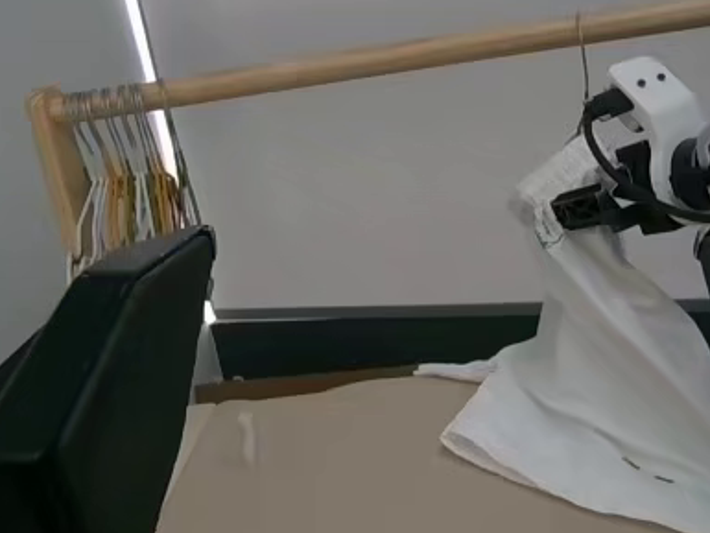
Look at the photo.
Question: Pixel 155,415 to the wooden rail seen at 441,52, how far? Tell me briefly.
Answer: Straight line: 57.5 cm.

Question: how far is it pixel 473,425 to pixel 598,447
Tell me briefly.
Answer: About 10.5 cm, straight-line.

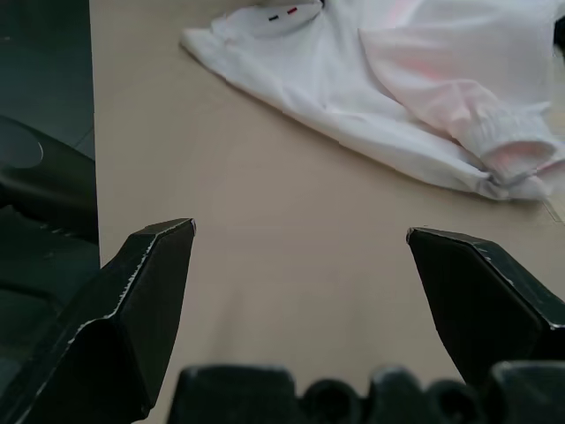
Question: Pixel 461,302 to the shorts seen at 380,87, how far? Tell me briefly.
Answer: Straight line: 29.9 cm.

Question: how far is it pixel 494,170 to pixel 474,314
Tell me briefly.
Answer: About 25.5 cm, straight-line.

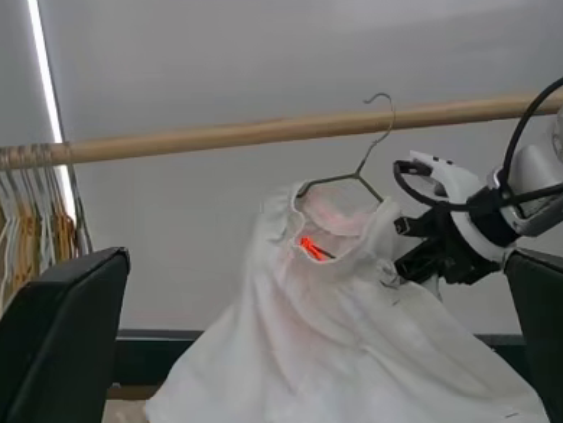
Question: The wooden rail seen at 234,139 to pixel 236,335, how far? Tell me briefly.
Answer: Straight line: 21.7 cm.

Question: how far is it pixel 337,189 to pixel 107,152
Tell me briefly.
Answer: About 25.7 cm, straight-line.

